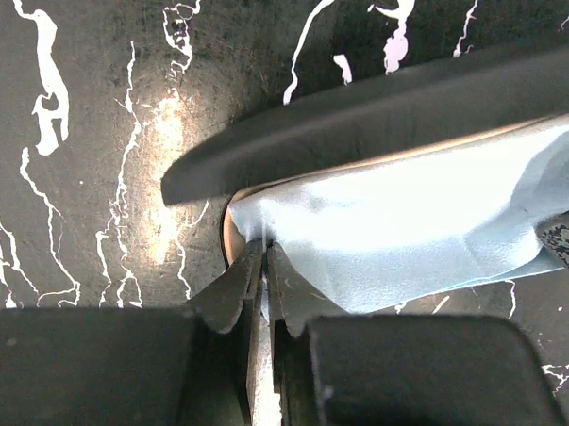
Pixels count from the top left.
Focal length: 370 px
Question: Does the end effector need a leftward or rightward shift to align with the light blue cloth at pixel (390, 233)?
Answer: Right, I think.

